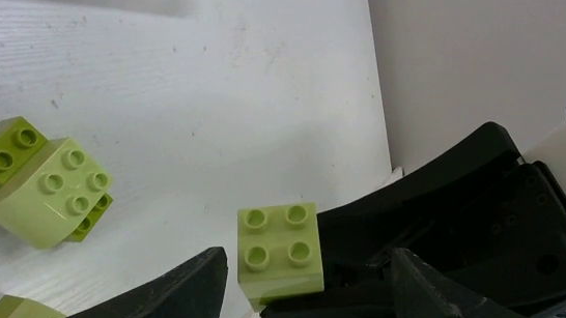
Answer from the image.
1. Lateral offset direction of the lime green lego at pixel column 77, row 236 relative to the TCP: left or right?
Left.
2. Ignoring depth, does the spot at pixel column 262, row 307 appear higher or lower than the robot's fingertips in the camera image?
Lower.
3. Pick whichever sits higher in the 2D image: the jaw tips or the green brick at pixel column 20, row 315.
The jaw tips.
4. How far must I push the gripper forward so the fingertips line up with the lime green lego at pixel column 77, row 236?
0.05 m.
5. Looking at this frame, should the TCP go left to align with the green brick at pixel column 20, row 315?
Yes.
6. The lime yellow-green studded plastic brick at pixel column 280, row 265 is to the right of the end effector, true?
No.
